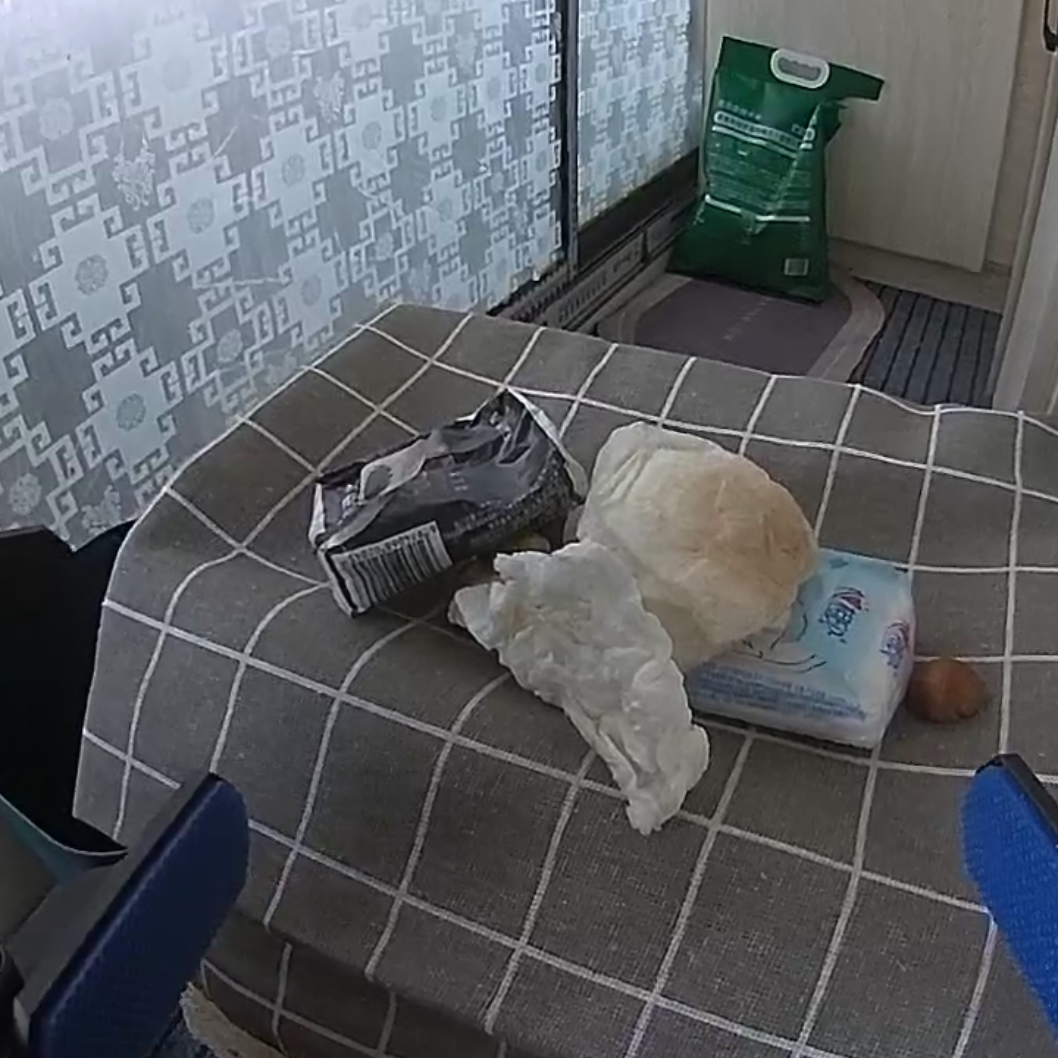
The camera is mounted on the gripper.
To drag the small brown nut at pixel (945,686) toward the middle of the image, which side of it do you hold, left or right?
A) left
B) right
A)
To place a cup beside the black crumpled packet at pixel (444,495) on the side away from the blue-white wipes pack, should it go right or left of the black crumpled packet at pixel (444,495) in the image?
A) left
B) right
A)
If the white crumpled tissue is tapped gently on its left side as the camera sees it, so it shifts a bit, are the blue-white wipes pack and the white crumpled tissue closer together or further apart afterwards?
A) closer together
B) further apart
A)
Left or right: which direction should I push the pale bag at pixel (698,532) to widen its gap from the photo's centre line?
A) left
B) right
B)
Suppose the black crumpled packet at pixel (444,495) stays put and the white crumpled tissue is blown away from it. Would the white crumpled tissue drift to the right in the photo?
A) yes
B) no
A)
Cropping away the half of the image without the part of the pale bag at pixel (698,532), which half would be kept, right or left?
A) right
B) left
A)
